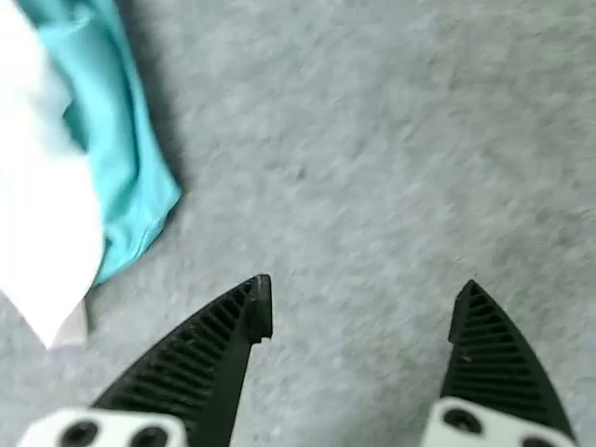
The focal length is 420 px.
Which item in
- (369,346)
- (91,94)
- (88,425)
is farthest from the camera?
(369,346)

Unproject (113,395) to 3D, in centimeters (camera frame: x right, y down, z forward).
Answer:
(-3.4, 3.4, 8.2)

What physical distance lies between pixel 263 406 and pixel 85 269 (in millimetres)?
141

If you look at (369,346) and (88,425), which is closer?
(88,425)

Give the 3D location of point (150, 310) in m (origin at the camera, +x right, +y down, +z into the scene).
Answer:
(-0.084, 0.057, 0.262)

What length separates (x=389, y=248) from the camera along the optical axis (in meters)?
0.25

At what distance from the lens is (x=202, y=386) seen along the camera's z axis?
88 mm

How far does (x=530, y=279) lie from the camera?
252 millimetres

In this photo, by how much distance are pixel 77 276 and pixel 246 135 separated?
0.12 meters

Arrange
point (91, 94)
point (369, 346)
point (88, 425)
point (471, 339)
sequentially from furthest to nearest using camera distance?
point (369, 346), point (91, 94), point (471, 339), point (88, 425)

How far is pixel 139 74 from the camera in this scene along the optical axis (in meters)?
0.23

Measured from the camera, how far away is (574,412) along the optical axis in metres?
0.27

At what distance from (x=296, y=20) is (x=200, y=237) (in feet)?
0.42

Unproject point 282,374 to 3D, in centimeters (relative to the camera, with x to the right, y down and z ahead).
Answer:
(-0.3, 10.0, 27.2)

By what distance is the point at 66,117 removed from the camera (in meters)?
0.23

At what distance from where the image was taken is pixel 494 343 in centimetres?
9.6

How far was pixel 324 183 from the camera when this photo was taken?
0.790ft

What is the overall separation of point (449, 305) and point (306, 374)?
0.10 m

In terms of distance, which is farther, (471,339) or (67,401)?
(67,401)

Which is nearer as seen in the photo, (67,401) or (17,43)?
(17,43)

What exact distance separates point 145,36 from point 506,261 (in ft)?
0.78

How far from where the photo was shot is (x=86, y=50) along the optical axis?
20.8 cm

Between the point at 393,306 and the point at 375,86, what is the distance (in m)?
0.13
